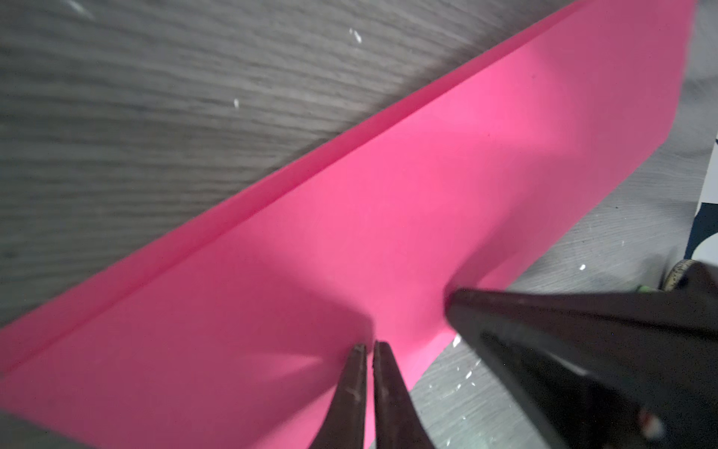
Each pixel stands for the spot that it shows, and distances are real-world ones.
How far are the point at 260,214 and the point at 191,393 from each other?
0.049m

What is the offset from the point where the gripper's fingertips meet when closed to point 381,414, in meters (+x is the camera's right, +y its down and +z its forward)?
(0.004, -0.002, -0.029)

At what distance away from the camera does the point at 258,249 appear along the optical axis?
0.069 metres

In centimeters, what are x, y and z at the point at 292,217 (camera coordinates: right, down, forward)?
(-2.1, 0.0, 7.2)

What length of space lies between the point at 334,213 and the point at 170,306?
47 mm

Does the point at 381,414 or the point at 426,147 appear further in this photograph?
the point at 426,147

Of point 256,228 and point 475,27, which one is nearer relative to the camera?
point 256,228

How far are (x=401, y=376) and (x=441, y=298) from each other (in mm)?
44

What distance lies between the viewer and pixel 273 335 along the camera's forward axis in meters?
0.076

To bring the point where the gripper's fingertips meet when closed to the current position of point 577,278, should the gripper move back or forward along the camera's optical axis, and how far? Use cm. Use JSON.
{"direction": "forward", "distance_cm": 9.7}

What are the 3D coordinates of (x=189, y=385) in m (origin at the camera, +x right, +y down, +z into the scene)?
(-0.047, 0.042, 0.067)

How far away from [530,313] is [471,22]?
0.099m

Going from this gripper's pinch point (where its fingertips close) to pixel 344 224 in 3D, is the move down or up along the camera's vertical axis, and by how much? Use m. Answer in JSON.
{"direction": "up", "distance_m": 0.048}

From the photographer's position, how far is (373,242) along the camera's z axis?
3.43 inches

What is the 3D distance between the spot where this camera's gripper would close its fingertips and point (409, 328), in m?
0.022

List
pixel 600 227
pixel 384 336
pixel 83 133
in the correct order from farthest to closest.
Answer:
pixel 600 227 → pixel 384 336 → pixel 83 133

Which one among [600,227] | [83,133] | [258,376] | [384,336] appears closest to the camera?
[83,133]

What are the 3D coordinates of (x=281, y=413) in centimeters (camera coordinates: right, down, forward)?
(-2.7, 6.1, 8.3)

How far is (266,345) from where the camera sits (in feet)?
0.247

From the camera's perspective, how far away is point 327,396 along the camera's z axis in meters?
0.090

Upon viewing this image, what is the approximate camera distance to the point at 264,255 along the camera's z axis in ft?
0.230

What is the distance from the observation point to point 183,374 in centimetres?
6.6

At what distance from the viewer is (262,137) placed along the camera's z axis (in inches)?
2.63

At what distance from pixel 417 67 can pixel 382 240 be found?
5.7 cm

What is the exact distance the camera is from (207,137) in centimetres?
6.1

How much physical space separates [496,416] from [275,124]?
0.685ft

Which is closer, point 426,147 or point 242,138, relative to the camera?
point 242,138
